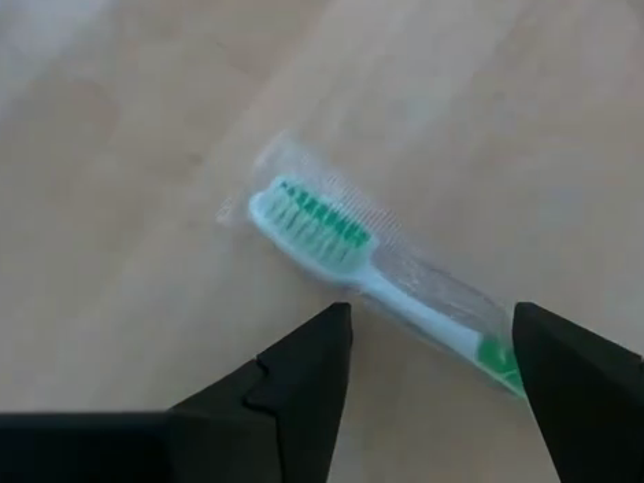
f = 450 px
(1) Is the gripper pointing at the toothbrush tightly enough, meaning within 1 centimeter?
Solution: Nope
(2) The toothbrush: how far in front of the fingers, along the direction the hand points?
Solution: Approx. 0.6 centimeters
